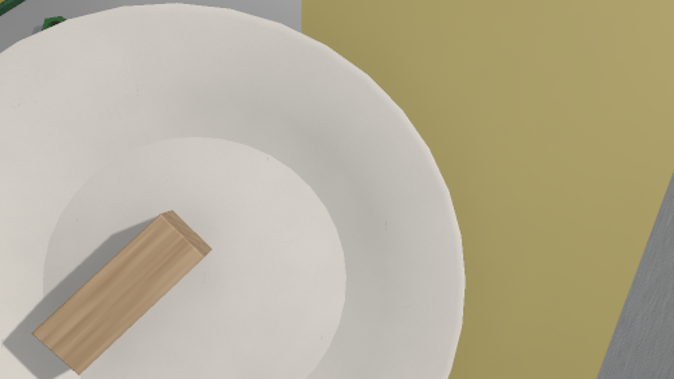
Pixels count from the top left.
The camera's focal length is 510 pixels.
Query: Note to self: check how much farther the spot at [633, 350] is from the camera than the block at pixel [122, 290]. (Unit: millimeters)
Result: 949 mm.
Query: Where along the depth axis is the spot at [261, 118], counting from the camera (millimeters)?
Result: 195 mm.
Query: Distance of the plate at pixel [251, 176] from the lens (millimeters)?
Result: 200 mm.
